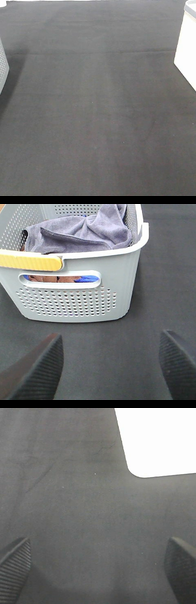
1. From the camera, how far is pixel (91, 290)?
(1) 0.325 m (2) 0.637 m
(1) 0.325 m
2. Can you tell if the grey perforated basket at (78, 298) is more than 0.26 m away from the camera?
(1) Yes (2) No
(1) Yes
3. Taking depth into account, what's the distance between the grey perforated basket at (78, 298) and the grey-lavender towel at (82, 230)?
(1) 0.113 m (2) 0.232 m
(2) 0.232 m
